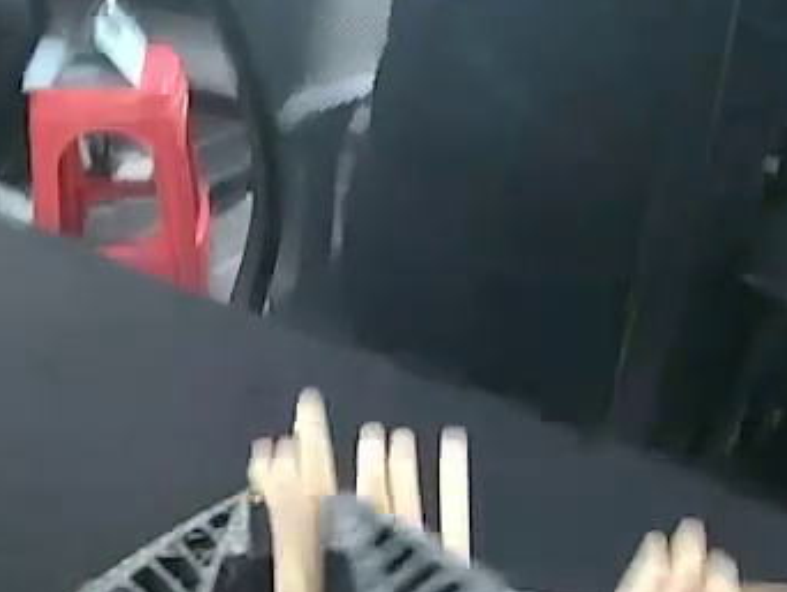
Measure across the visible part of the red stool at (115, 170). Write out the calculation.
True size ≈ 21.4 cm
Opposite edges: (33, 175), (197, 167)
Apparent size = √((197 - 33)² + (175 - 167)²) = 164 px
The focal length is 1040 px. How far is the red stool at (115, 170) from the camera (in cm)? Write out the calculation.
Distance from the camera = focal length × true size / apparent size = 1040 × 21.4 / 164 = 135.7 cm
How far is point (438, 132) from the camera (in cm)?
72.6
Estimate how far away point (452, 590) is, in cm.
10.7
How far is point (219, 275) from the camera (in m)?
1.480
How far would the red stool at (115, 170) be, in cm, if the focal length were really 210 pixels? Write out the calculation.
Distance from the camera = focal length × true size / apparent size = 210 × 21.4 / 164 = 27.4 cm
